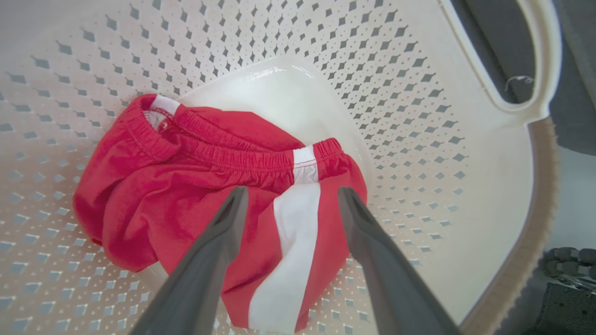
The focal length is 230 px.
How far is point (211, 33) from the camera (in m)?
0.16
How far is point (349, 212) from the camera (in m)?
0.09
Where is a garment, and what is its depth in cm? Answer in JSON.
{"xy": [162, 175], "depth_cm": 16.9}
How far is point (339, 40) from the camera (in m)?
0.19
